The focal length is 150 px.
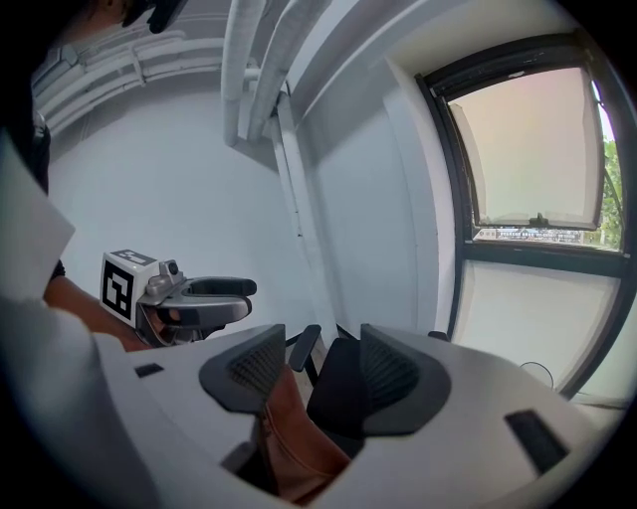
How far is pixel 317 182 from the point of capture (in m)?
1.034

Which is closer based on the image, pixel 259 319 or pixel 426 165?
pixel 426 165

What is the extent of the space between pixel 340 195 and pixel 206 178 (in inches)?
41.63

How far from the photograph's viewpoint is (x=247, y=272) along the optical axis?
1175 mm

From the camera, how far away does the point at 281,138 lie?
2.765 feet

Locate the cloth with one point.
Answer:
(289, 437)

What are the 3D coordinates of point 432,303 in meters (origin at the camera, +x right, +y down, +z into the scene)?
(0.474, 0.216, 0.542)

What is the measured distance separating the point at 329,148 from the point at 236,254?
102.6 cm

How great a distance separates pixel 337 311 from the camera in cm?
137.5

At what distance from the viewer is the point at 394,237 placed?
0.639 m

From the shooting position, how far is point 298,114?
2.932 feet

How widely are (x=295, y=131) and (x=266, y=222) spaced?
28.72 inches

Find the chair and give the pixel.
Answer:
(338,388)

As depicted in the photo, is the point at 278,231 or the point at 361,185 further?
the point at 278,231

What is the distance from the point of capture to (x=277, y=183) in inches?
48.81

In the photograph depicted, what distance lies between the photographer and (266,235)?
123.3 cm

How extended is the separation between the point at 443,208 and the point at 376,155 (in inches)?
13.94

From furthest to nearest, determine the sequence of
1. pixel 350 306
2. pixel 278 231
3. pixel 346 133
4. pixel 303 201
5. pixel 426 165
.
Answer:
pixel 278 231 > pixel 350 306 > pixel 303 201 > pixel 346 133 > pixel 426 165

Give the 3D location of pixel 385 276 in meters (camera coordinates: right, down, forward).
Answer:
(0.340, 0.125, 0.758)
